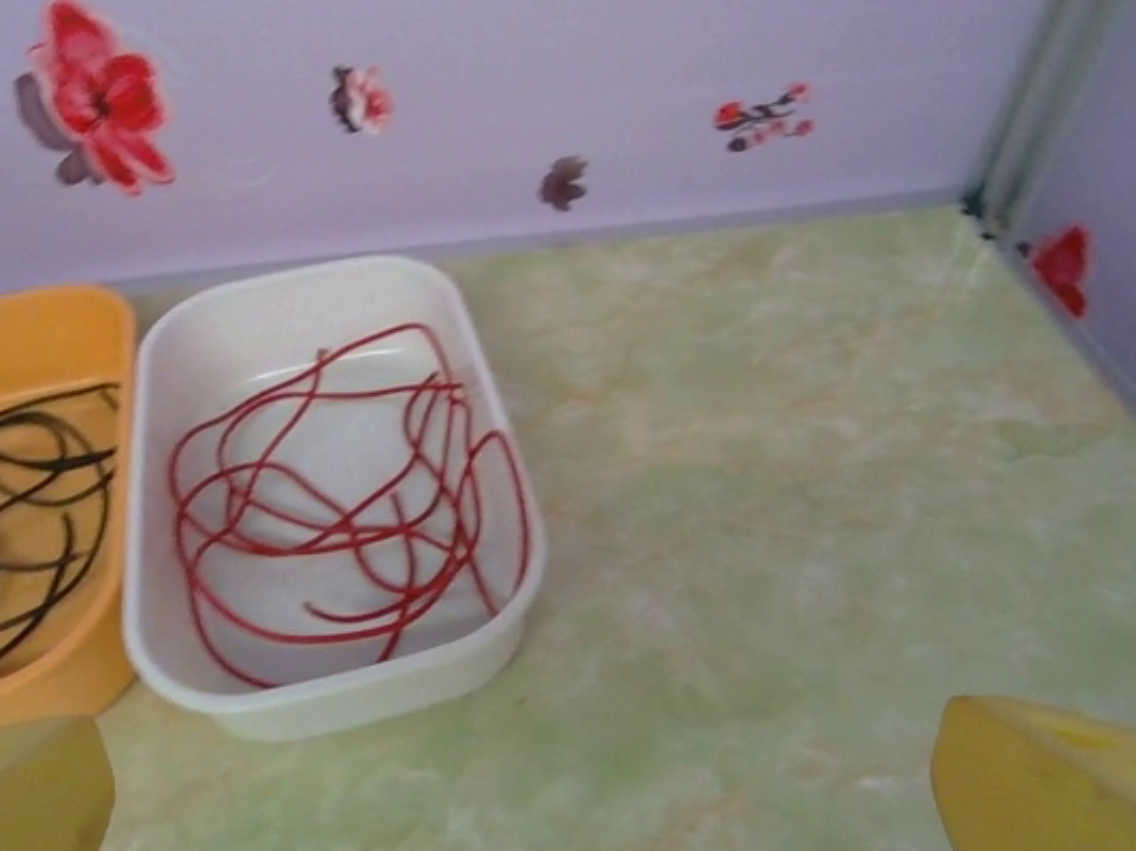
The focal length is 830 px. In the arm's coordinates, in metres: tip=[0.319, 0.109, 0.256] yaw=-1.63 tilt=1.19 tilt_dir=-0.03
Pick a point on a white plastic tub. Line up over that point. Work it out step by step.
White plastic tub: pixel (246, 335)
Going straight down, the gripper lands: below the picture
Offset right in the picture ≈ -0.160 m
Offset up in the picture ≈ 0.315 m
Picture right, in the arm's axes = (cos(yaw), sin(yaw)) = (cos(-1.63), sin(-1.63)) = (-0.059, -0.998)
Picture up, in the arm's axes = (-sin(yaw), cos(yaw)) = (0.998, -0.059)
Move = offset right × picture right + offset up × picture up = -0.160 × (-0.059, -0.998) + 0.315 × (0.998, -0.059) = (0.324, 0.141) m
New position = tip + move = (0.319, 0.109) + (0.324, 0.141) = (0.643, 0.250) m
Distance to move = √(0.324² + 0.141²) = 0.353 m
Lined up before moving (within 0.02 m)? 0.353 ≥ 0.02, so no
